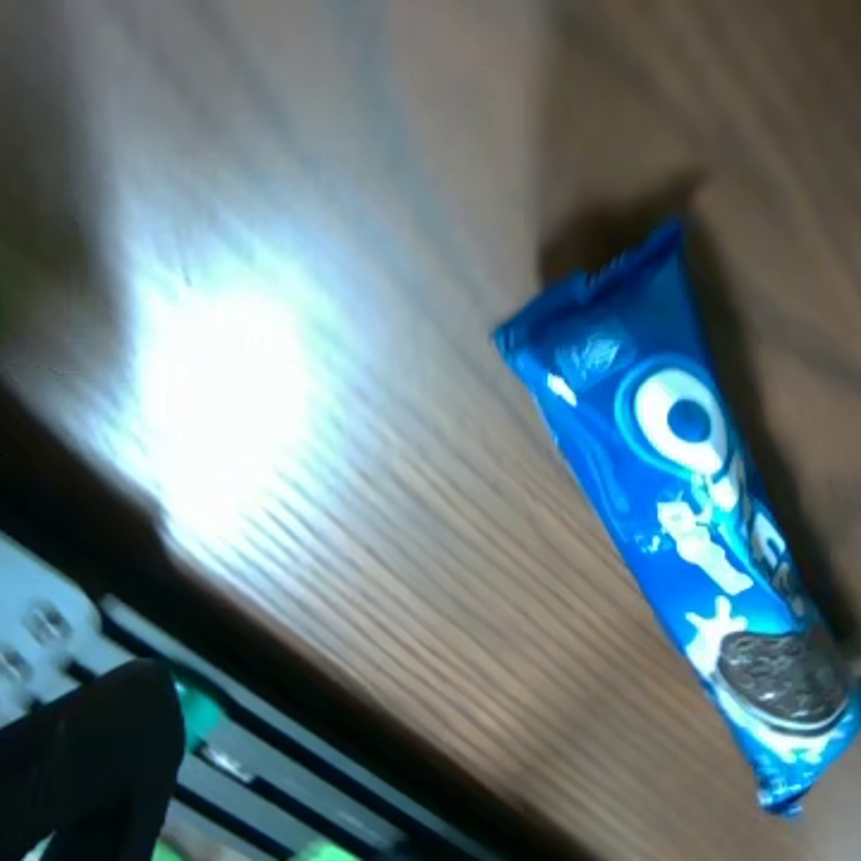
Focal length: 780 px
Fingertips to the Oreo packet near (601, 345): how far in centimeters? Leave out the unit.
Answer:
10.2
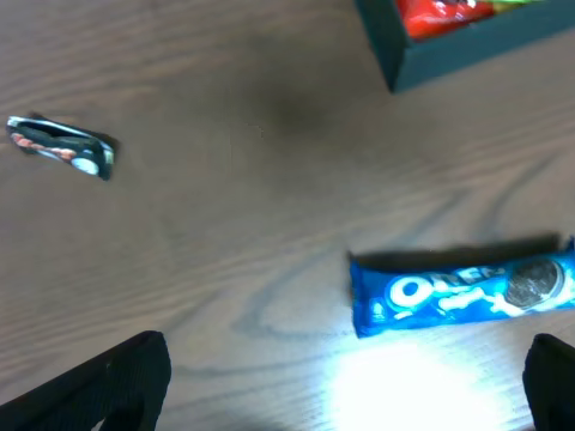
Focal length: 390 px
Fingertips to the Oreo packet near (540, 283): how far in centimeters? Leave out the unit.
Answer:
22.8
